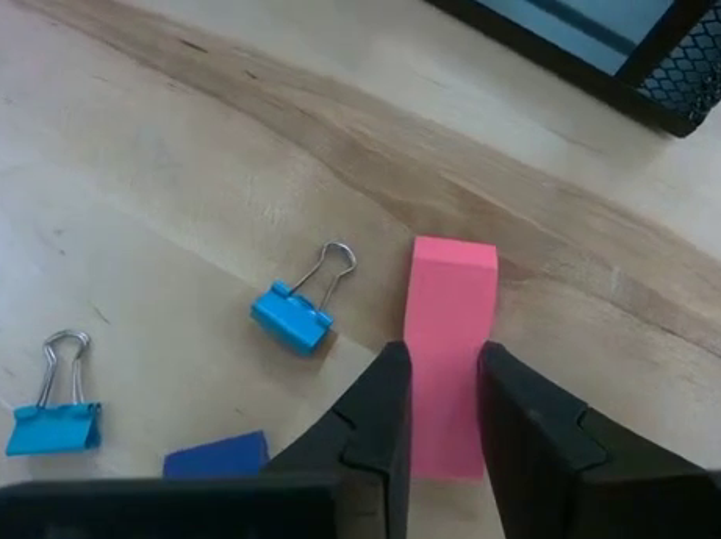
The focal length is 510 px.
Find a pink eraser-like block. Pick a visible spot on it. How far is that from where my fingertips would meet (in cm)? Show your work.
Where the fingertips would meet: at (456, 364), depth ≈ 10.9 cm
Pink eraser-like block: at (449, 352), depth ≈ 10.6 cm
Forward = object depth − fingertip depth = 10.6 − 10.9 = -0.3 cm
Right of the fingertips ≈ -0.2 cm
Down from the fingertips ≈ -0.3 cm
Straight-line distance = √(forward² + right² + down²) = √((-0.3)² + (-0.2)² + (-0.3)²) = 0.5 cm
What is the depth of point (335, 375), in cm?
11.1
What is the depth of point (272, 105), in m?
0.121
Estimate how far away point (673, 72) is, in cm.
10.9
